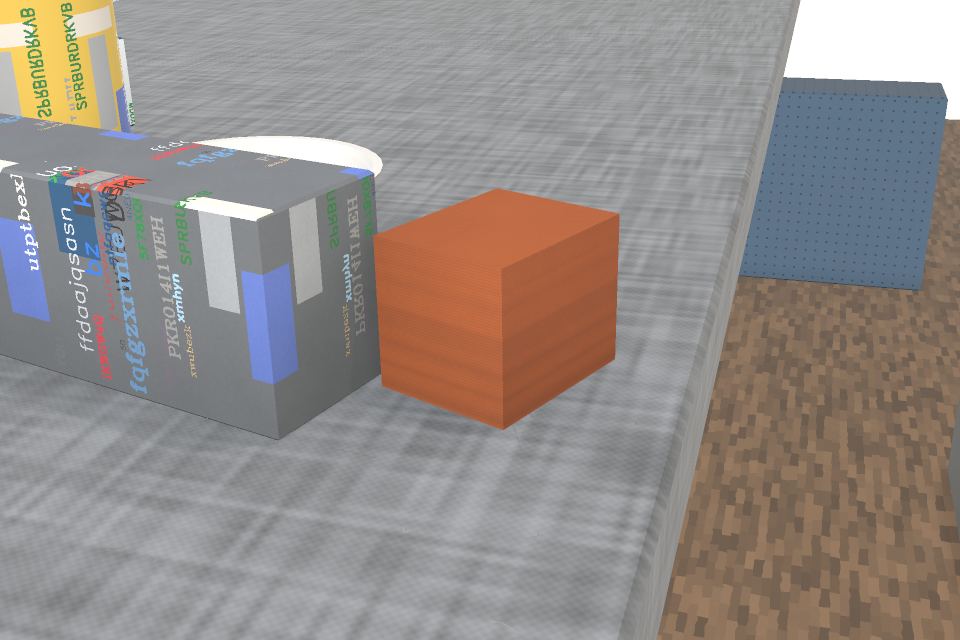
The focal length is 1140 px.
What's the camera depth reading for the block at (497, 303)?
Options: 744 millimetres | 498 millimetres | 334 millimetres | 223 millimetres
223 millimetres
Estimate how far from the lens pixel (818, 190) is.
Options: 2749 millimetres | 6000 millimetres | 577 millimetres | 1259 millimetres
2749 millimetres
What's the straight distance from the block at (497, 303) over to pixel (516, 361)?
15 millimetres
